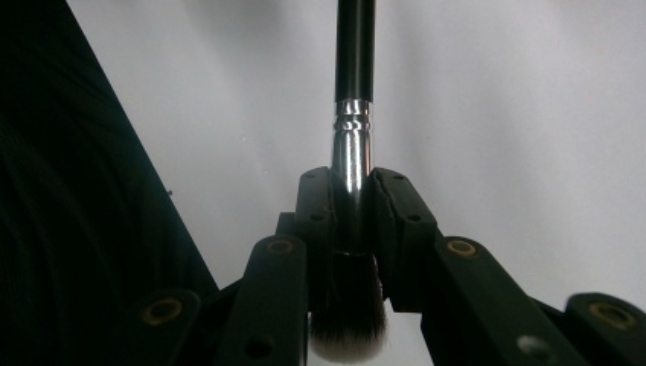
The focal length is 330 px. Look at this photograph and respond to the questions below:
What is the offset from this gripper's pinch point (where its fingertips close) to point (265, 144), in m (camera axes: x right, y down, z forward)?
(-0.041, -0.028, 0.075)

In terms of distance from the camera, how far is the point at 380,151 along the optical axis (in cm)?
18.4

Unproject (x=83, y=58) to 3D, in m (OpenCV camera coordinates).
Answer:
(-0.180, -0.093, 0.247)

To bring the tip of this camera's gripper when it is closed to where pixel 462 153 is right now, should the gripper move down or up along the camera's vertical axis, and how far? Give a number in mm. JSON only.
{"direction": "up", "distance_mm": 23}

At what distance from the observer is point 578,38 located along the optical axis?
17.0cm

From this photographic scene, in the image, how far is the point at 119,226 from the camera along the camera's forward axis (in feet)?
0.830

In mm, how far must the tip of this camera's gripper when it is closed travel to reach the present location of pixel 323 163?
77

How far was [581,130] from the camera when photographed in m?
0.175

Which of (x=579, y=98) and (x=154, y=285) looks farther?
(x=154, y=285)

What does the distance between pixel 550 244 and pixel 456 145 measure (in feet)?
0.254

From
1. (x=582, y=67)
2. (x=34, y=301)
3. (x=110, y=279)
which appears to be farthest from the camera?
(x=110, y=279)

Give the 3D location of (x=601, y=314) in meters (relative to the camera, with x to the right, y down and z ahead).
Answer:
(0.048, 0.023, 0.056)

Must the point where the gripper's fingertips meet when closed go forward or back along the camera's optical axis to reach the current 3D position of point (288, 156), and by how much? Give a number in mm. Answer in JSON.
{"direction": "forward", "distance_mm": 75}

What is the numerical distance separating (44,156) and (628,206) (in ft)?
1.213

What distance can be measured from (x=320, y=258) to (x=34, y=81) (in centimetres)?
28.4

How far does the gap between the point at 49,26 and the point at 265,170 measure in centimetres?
20.2

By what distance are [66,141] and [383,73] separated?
0.769ft

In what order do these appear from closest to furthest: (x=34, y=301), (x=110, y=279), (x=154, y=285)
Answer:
1. (x=34, y=301)
2. (x=110, y=279)
3. (x=154, y=285)

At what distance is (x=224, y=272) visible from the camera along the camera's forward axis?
19.9 centimetres

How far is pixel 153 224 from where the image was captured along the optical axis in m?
0.266

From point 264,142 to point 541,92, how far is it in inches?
5.98

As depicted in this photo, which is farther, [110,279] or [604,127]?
[110,279]

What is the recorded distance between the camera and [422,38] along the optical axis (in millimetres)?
175

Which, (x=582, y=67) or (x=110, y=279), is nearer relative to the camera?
(x=582, y=67)

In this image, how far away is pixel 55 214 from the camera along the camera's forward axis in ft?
0.750

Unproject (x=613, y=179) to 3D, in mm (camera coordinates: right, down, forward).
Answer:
(157, -2, 177)

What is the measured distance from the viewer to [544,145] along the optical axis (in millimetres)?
177
